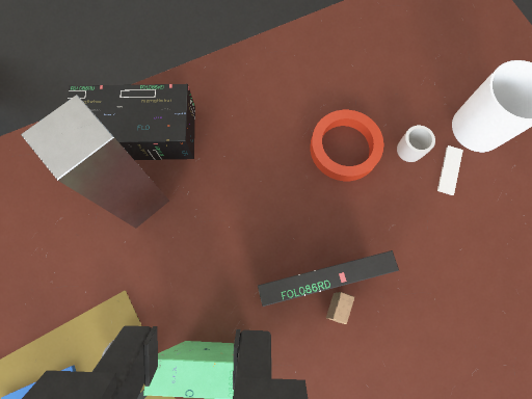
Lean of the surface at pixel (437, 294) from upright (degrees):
90 deg
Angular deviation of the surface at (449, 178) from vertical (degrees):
90 deg
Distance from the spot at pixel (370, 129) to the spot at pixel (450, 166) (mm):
134 millimeters
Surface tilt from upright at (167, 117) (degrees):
90 deg
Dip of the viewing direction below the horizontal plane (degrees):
74 deg
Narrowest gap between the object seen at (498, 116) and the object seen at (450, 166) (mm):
9 millimeters
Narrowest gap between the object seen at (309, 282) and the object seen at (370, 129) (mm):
118 millimeters
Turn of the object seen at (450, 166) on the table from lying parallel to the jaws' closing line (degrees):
74 deg
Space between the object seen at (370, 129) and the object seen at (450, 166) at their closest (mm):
96 millimeters
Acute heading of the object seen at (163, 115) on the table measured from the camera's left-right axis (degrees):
1 deg
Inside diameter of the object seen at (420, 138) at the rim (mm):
34 millimeters
